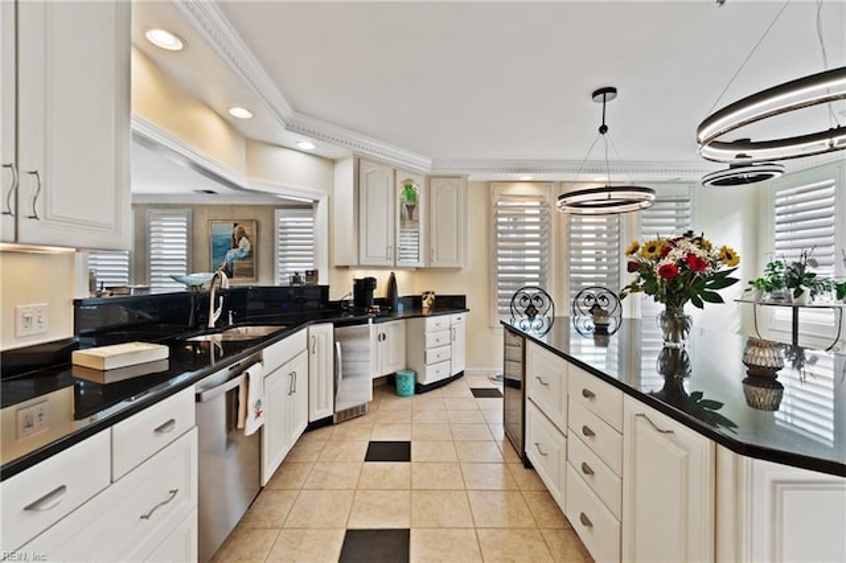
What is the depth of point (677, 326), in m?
1.760
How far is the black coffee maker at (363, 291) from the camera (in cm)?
379.7
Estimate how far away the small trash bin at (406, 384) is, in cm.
386.1
